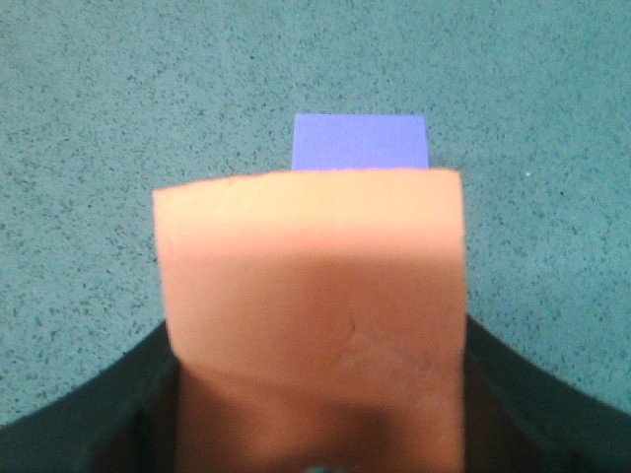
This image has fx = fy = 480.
**Determine whether the orange cube near (311, 314) is positioned farther from the camera than the purple cube near (362, 142). Reply YES or NO.**
NO

**Determine whether the surface at (455, 393) is positioned farther from the camera than the surface at (491, 60). Reply YES or NO.**
NO

**Determine whether the surface at (446, 143) is positioned farther from the camera than the surface at (550, 33). Reply YES or NO.**
NO

**Estimate how far from the lens the surface at (152, 356) is. [centimetres] Round it.**
9cm.

**Give me the depth of the surface at (224, 299). [centimetres] Round it.**
Around 8cm.

**How far back from the lens is the surface at (182, 201) in centimetres? Round it.**
It's about 9cm away.

